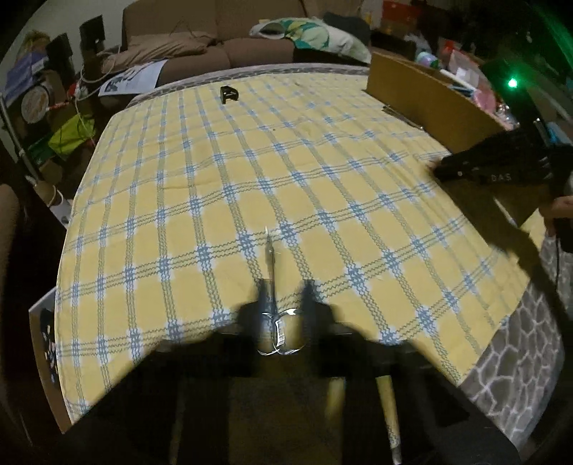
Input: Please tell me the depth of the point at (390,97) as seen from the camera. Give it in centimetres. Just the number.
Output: 30.4
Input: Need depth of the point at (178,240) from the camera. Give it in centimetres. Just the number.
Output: 14.2
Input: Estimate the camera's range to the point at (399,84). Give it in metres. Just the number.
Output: 0.270
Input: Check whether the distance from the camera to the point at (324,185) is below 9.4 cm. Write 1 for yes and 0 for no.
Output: 0
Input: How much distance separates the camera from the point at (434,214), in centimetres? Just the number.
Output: 16.5
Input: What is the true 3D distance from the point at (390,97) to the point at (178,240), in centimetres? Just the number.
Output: 39.1
